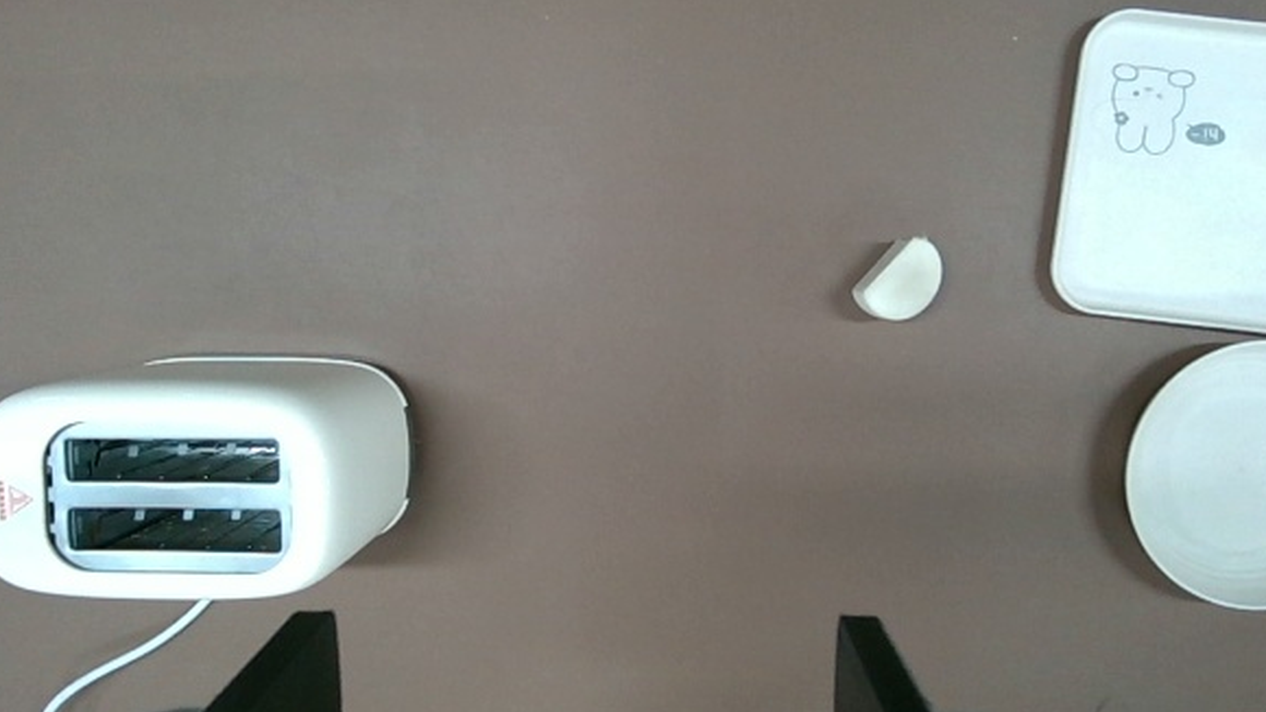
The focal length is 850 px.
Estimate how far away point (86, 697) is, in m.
0.669
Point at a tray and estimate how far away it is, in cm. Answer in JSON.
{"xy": [1203, 175], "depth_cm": 61.9}
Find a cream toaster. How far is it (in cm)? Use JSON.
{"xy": [184, 507], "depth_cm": 52.6}
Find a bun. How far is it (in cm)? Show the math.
Pixel: (900, 278)
Opposite edges: (873, 317), (933, 247)
Span in the image = sqrt((933 - 873)^2 + (317 - 247)^2) = 92 px
True span: about 6.4 cm
Depth = focal length * true span / span in the image = 850 * 6.4 / 92 = 59.1 cm
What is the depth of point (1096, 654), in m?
0.649
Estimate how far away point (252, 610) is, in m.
0.661
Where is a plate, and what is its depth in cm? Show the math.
Pixel: (1240, 475)
Opposite edges: (1227, 346), (1227, 606)
Span in the image = 606 - 346 = 260 px
True span: about 19.5 cm
Depth = focal length * true span / span in the image = 850 * 19.5 / 260 = 63.8 cm
